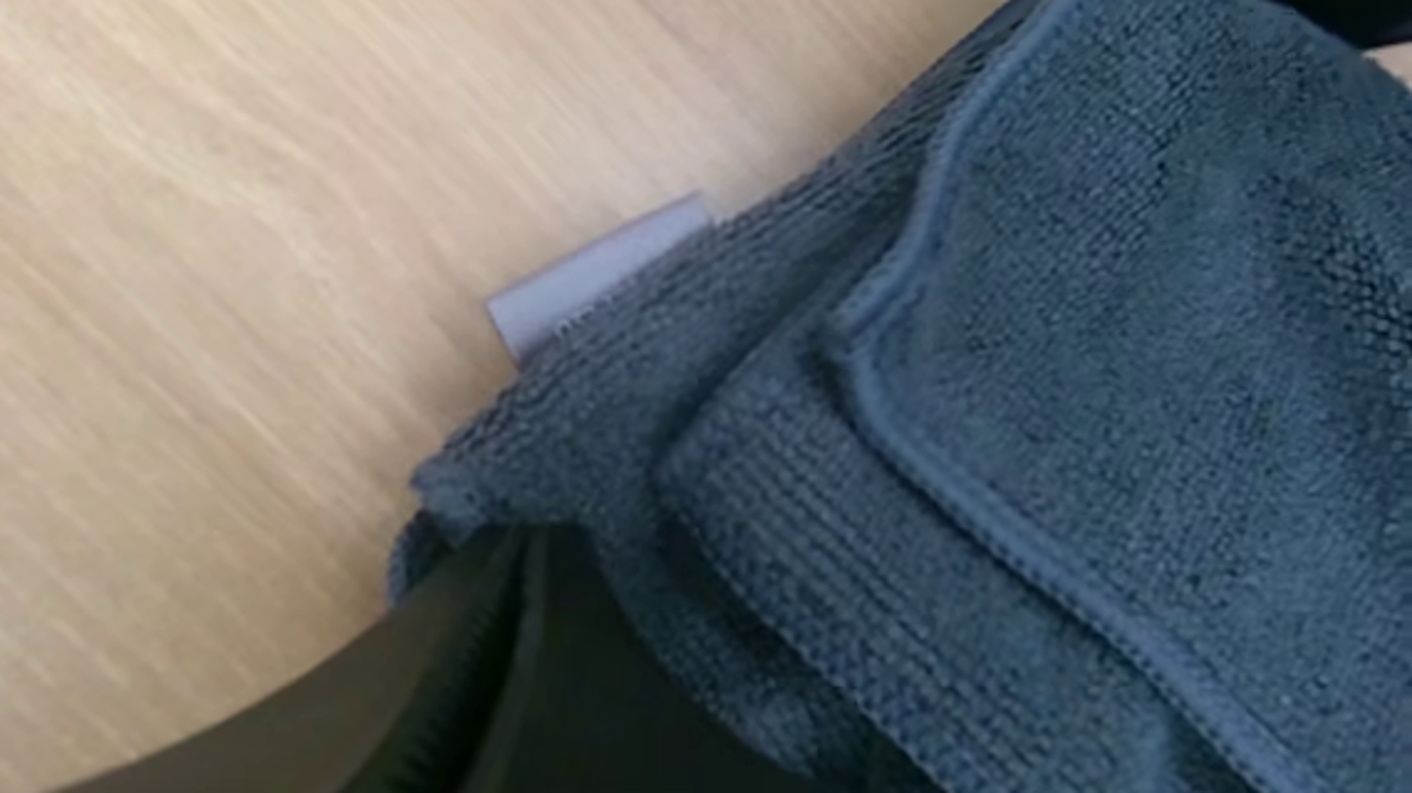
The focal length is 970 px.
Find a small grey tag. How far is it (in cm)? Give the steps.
Pixel: (600, 271)
Edge pixels: (498, 333), (690, 196)
Apparent size = sqrt((690 - 498)^2 + (333 - 196)^2) = 236 px
Actual size: about 3.5 cm
Distance = focal length * actual size / apparent size = 970 * 3.5 / 236 = 14.4 cm
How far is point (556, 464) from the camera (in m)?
0.12
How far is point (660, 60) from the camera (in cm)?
14.6
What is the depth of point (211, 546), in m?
0.12
